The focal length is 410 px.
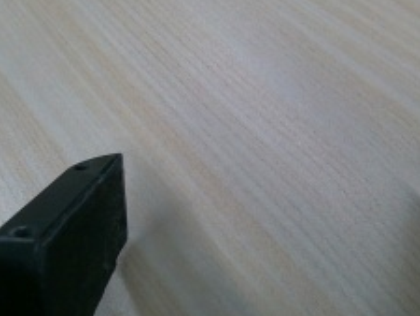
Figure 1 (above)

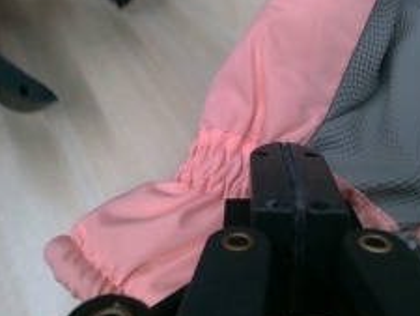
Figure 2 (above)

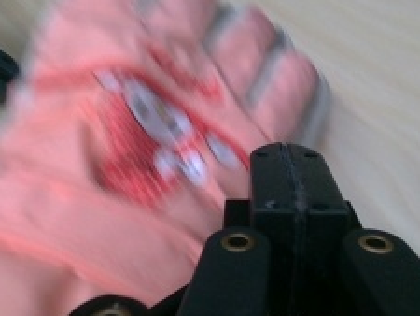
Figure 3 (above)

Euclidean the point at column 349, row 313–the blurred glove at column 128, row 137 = 11.8 centimeters.
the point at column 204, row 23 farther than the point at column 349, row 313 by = 12.8 centimeters.
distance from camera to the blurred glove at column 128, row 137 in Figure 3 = 16.5 centimeters.
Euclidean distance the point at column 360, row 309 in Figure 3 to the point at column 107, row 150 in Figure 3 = 12.6 centimeters.
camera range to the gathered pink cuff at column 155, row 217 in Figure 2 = 11.9 centimeters.
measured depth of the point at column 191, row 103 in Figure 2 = 17.9 centimeters.
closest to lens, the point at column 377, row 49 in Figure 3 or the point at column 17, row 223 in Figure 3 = The point at column 17, row 223 in Figure 3.
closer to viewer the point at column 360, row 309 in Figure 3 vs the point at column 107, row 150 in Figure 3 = The point at column 360, row 309 in Figure 3.
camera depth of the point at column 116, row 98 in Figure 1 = 12.7 centimeters.
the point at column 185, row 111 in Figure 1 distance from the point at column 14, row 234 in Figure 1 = 6.9 centimeters.
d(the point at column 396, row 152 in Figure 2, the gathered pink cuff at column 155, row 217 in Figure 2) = 7.3 centimeters.
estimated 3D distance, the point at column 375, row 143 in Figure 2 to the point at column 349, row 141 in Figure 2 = 0.9 centimeters.
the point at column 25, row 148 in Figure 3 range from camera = 17.6 centimeters.
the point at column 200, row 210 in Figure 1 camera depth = 11.0 centimeters.
